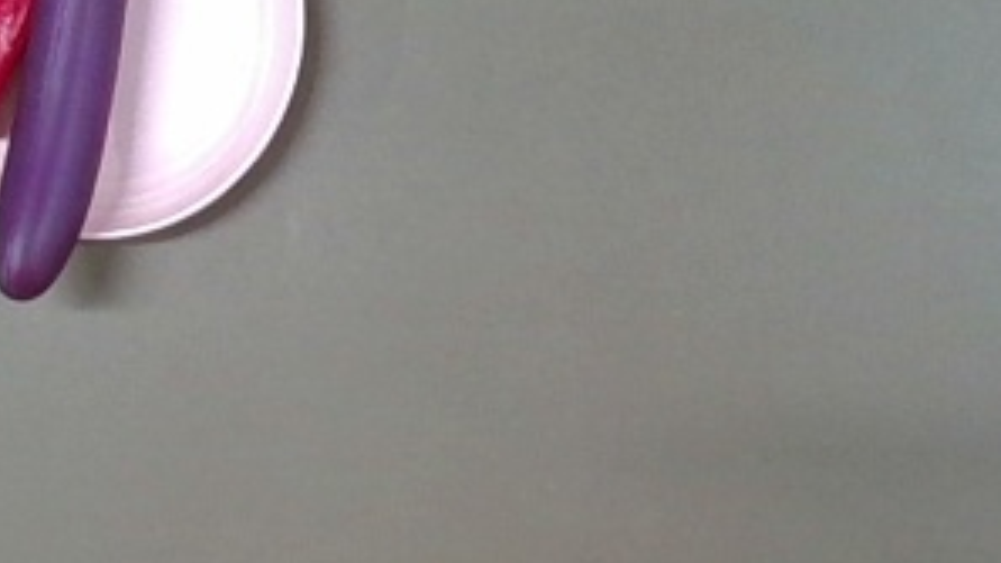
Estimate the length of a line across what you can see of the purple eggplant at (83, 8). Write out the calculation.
Actual span: about 3.7 cm
Opposite edges: (37, 0), (124, 15)
Apparent span = sqrt((124 - 37)^2 + (15 - 0)^2) = 88 px
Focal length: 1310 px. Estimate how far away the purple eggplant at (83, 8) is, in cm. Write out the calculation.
Distance from the camera = focal length * actual span / apparent span = 1310 * 3.7 / 88 = 55.1 cm
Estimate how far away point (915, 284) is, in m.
0.620
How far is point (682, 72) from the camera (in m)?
0.609
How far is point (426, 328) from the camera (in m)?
0.634
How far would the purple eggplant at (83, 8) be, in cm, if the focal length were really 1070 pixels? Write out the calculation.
Distance from the camera = focal length * actual span / apparent span = 1070 * 3.7 / 88 = 45.0 cm
